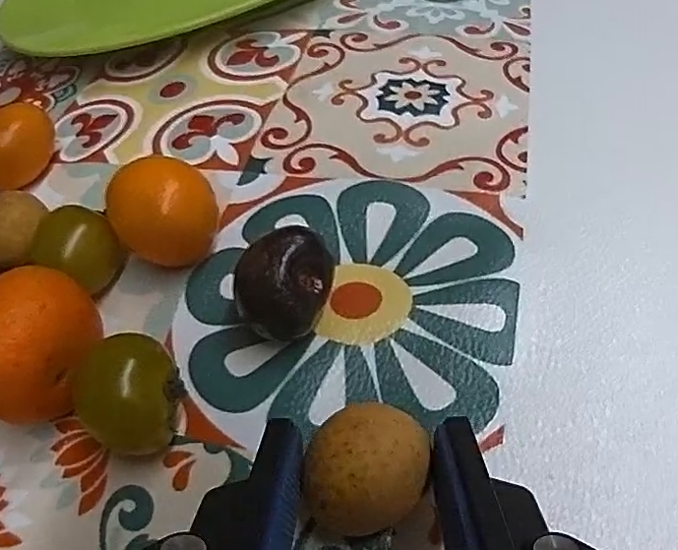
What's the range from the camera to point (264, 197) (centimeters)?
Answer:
19.1 cm.
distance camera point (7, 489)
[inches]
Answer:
5.5 in.
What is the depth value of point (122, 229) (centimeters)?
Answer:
16.3 cm.
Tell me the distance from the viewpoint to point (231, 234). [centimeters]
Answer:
18.3 cm.
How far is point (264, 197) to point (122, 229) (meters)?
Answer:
0.048 m.
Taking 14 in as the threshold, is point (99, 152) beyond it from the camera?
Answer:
No.
